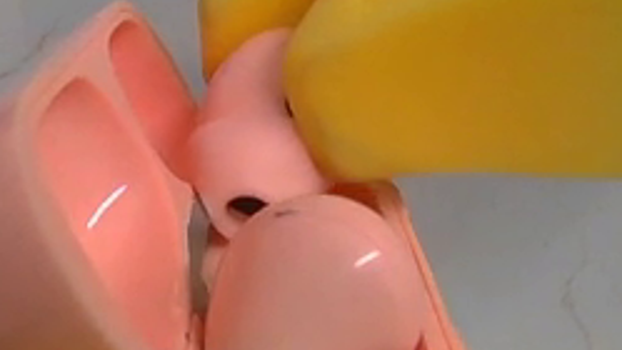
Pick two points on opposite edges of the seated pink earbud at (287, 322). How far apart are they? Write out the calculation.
Actual span ≈ 1.4 cm
Edges: (206, 322), (420, 322)
Span in pixels = 420 − 206 = 214 px
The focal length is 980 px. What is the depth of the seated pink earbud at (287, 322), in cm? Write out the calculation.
Distance = focal length × actual span / span in pixels = 980 × 1.4 / 214 = 6.4 cm
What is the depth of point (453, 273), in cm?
29.3
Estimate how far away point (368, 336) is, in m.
0.06
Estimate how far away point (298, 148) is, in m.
0.09
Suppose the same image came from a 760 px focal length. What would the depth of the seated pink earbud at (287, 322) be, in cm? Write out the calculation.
Distance = focal length × actual span / span in pixels = 760 × 1.4 / 214 = 5.0 cm
